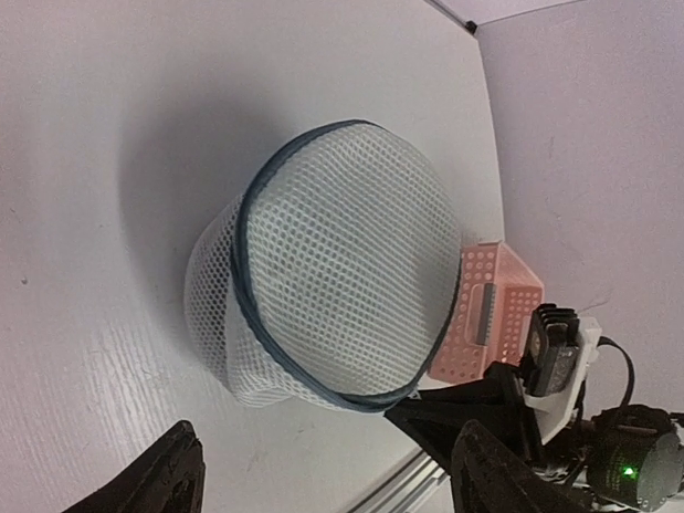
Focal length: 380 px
Q1. what depth is the spot at pixel (378,66) at
In cm, please. Just the number.
A1. 42.3

Q2. Please tell me the depth of the spot at pixel (609,462) as seen from the camera. In cm, please. Just the number.
A2. 18.3

Q3. If I'm looking through this camera, how far away is the spot at pixel (400,173), in cm? Just the number.
A3. 21.7

